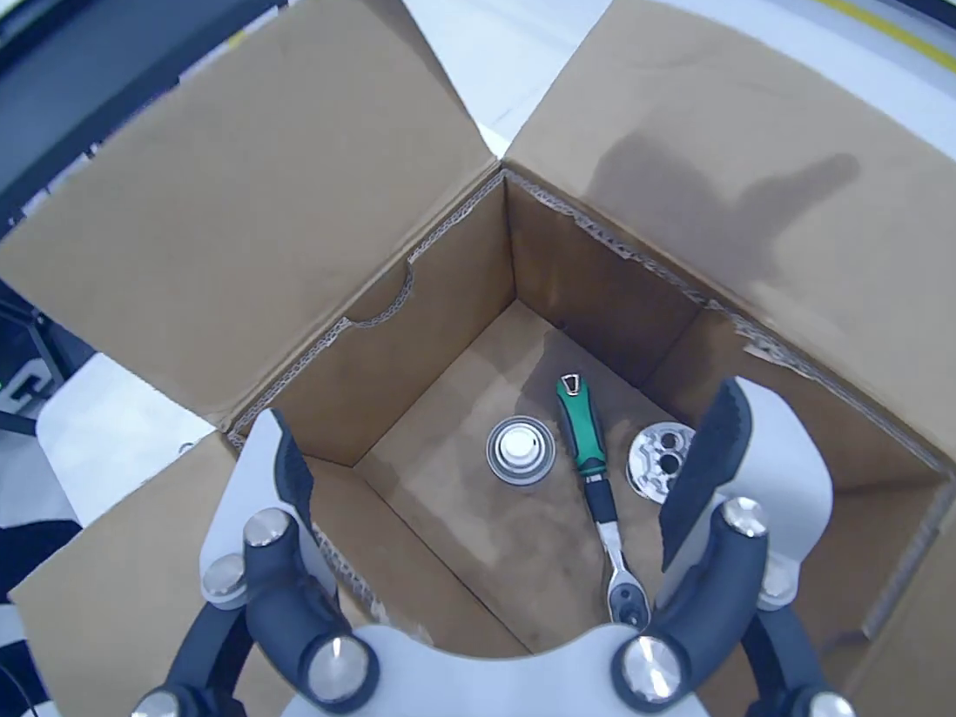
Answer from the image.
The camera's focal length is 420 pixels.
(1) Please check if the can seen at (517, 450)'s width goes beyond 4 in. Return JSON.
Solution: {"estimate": false}
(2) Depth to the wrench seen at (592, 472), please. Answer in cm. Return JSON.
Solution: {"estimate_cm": 32.6}
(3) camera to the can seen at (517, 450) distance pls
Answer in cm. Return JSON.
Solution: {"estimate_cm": 32.5}
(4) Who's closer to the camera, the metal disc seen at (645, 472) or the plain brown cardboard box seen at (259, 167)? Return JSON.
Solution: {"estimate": "plain brown cardboard box"}
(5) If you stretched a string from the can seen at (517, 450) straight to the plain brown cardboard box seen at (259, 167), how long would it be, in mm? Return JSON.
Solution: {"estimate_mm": 242}
